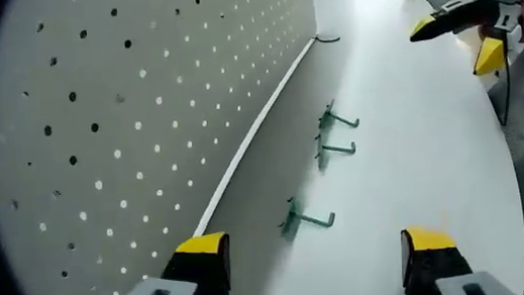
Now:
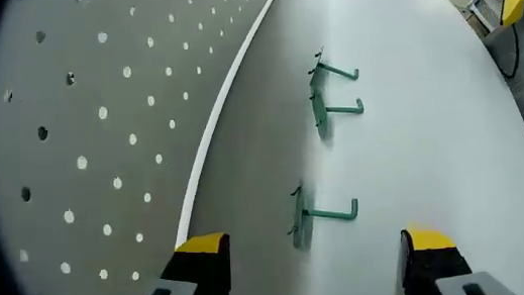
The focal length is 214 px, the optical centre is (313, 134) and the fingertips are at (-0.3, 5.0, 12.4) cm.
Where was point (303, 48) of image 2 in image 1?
[319, 100]
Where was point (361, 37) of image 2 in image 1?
[370, 92]
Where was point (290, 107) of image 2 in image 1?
[300, 142]
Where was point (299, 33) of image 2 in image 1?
[319, 88]
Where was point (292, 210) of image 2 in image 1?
[286, 212]
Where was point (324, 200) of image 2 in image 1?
[310, 209]
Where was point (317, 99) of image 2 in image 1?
[319, 139]
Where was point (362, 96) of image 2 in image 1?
[357, 140]
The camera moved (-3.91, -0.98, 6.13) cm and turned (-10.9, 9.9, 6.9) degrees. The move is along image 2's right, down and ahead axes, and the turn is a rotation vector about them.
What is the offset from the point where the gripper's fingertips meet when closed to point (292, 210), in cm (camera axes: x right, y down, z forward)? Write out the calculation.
In image 1: (286, 212)
Lens distortion: small
With the camera's turn undone = (286, 212) rotated by (10.9, -9.9, -6.9) degrees = (257, 175)
Disparity in x = 257 - 292 = -35 px
Pixels from centre = 257 - 313 = -56 px
Depth = (focal length · move right - pixels from centre · move ahead) / disparity = (214 · (-3.91) - (-56) · 6.13) / (-35) = (-836.74 - (-343.28)) / (-35) = -493.46 / (-35) = 14.1 cm
Right of the camera ≈ -1.5 cm
Down from the camera ≈ 5.2 cm
Offset = (right, down, depth) - fingertips = (-1.5, 5.2, 14.1) - (-0.3, 5.0, 12.4) = (-1.2, 0.2, 1.7) cm
Is that point where the fingertips would close? no
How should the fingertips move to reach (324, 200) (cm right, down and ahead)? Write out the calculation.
In image 1: (310, 209)
Lens distortion: small
With the camera's turn undone = (310, 209) rotated by (10.9, -9.9, -6.9) degrees = (280, 168)
Disparity in x = 280 - 324 = -44 px
Pixels from centre = 280 - 313 = -33 px
Depth = (focal length · move right - pixels from centre · move ahead) / disparity = (214 · (-3.91) - (-33) · 6.13) / (-44) = (-836.74 - (-202.29)) / (-44) = -634.45 / (-44) = 14.4 cm
Right of the camera ≈ 0.8 cm
Down from the camera ≈ 4.6 cm
Offset = (right, down, depth) - fingertips = (0.8, 4.6, 14.4) - (-0.3, 5.0, 12.4) = (1.1, -0.4, 2.0) cm
Is that point where the fingertips would close? no
